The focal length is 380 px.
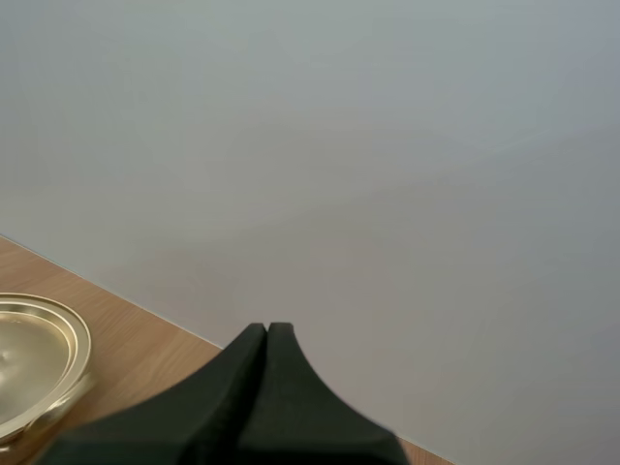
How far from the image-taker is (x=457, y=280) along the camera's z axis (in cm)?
34.6

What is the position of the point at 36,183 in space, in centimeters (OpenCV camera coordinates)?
(-35.4, -6.8, 47.7)

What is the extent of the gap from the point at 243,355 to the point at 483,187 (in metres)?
0.28

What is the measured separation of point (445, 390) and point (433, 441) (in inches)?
2.86

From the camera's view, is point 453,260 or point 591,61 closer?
point 591,61

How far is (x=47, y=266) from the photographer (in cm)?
51.3

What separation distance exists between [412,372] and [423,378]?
1.3cm

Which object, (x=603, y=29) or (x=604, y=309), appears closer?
(x=603, y=29)

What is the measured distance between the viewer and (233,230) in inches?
15.89

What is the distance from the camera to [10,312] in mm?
358

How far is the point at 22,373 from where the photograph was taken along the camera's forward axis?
305mm

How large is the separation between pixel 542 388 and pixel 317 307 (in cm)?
23.1

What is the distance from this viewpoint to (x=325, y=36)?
0.31m

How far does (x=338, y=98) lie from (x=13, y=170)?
443 mm

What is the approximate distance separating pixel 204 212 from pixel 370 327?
21.5 centimetres

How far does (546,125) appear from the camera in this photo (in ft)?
0.93

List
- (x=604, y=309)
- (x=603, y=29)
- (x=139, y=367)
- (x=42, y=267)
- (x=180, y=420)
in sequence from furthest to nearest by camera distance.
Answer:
(x=42, y=267) → (x=139, y=367) → (x=604, y=309) → (x=603, y=29) → (x=180, y=420)

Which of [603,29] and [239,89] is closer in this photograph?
[603,29]

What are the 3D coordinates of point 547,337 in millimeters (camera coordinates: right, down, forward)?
(213, 92, 337)

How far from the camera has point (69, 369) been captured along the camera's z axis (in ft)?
1.05

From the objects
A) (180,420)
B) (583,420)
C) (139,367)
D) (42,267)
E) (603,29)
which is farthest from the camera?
(42,267)

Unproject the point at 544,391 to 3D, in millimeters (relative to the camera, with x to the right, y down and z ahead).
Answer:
(223, 149, 356)

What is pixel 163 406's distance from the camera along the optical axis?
0.06 metres
